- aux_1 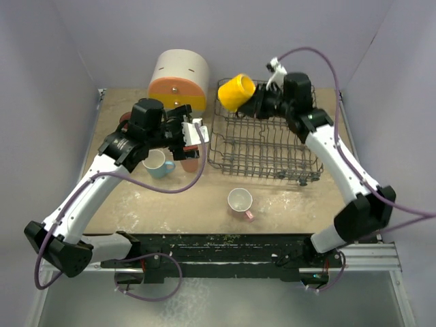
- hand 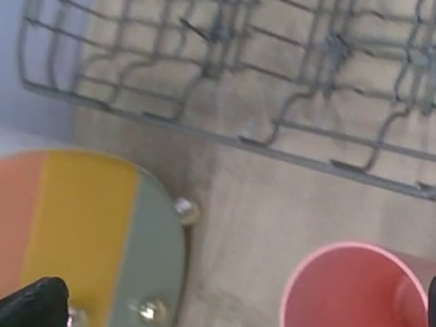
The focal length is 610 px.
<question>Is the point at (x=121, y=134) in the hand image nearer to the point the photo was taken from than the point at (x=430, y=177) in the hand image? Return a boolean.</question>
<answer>False</answer>
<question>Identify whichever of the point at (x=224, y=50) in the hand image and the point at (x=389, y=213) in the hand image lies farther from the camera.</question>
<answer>The point at (x=224, y=50) in the hand image</answer>
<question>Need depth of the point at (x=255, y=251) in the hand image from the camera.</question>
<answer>50.3 cm</answer>
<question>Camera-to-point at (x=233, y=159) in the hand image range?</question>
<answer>52.9 cm</answer>
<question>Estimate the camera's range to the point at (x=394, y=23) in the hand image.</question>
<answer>44.6 cm</answer>
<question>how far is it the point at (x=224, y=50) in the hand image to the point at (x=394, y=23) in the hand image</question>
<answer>15.9 cm</answer>
